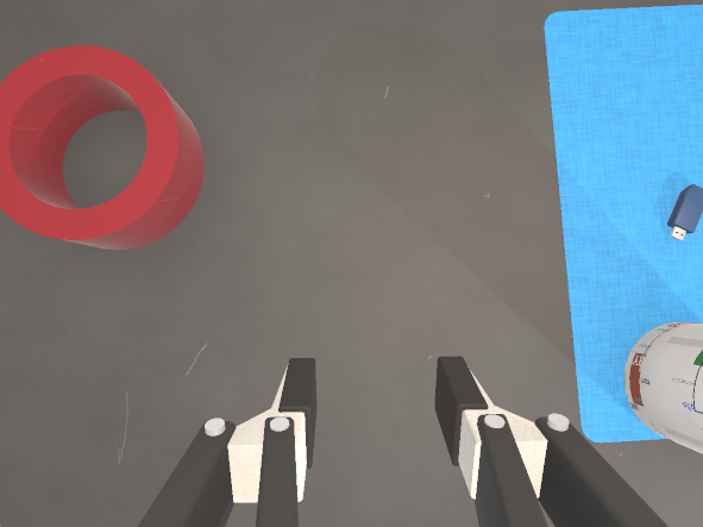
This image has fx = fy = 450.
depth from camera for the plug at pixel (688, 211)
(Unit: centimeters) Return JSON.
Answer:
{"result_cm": 29.3}
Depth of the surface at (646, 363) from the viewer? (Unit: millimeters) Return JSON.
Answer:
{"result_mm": 271}
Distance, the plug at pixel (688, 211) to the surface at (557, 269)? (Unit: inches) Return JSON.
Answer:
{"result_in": 3.6}
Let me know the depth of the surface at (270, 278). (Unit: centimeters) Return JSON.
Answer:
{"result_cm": 29.3}
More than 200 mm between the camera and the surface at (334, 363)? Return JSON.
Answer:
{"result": true}
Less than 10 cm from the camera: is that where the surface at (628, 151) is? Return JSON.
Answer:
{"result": false}
